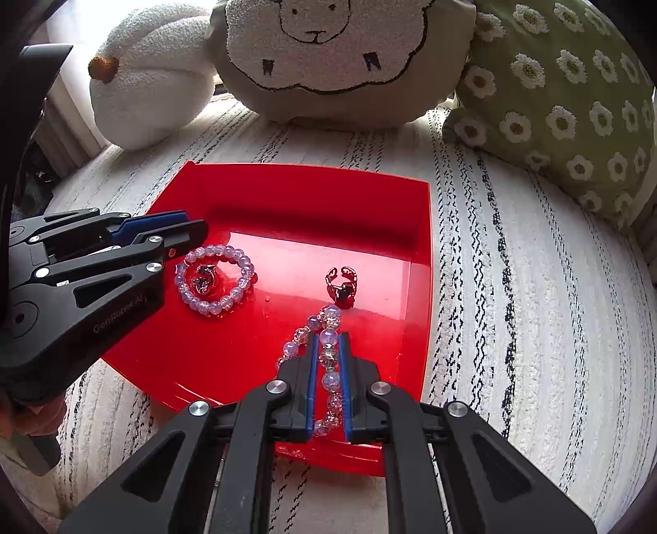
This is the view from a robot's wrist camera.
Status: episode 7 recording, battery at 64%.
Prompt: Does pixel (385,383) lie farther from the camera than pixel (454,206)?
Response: no

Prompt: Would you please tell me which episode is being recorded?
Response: Episode 7 is being recorded.

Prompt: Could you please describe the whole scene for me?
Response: A red tray holding beaded bracelets and a small dark metallic ring-like piece rests on a cream, striped woven fabric. Black gripper jaws with blue tips reach in from the bottom, and another gripper comes in from the left. Cushions and a white plush item sit at the back.

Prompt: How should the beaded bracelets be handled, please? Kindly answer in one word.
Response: Gently

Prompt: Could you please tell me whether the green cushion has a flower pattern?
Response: Yes, white flowers.

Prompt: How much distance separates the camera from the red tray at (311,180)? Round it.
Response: 18 centimeters

